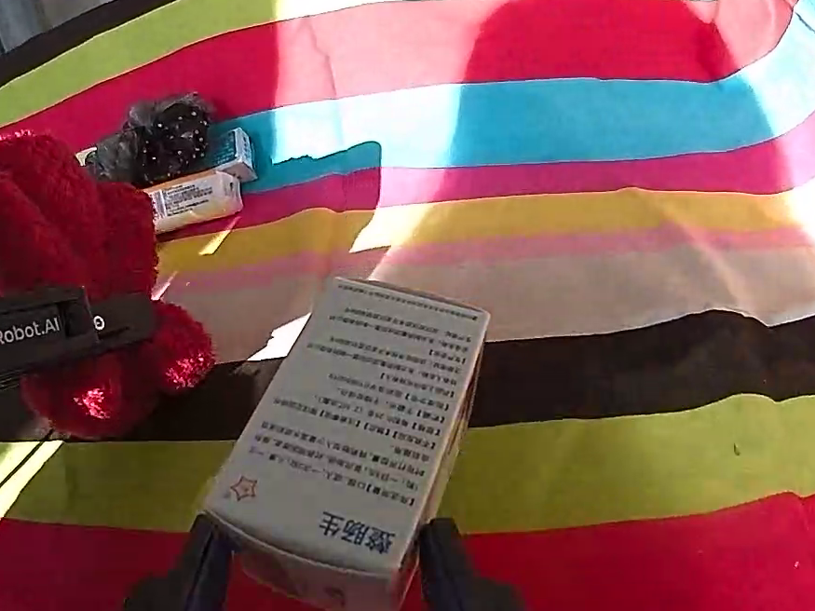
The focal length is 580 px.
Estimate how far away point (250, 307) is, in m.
0.28
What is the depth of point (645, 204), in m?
0.28
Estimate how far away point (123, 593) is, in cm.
18.0
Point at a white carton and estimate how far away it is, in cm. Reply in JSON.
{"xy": [329, 483], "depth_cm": 10.9}
